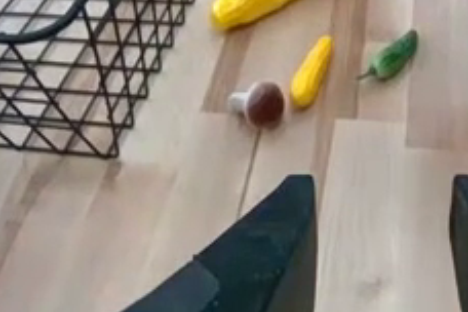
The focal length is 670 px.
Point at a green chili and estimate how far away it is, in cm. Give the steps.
Pixel: (391, 52)
Endpoints: (367, 79), (417, 39)
Size in pixels = sqrt((417 - 367)^2 + (79 - 39)^2) = 64 px
Actual size ≈ 4.3 cm
Depth = focal length * actual size / size in pixels = 670 * 4.3 / 64 = 45.0 cm
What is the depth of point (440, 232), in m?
0.350
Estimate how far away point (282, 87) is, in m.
0.435
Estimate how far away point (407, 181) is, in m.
0.375
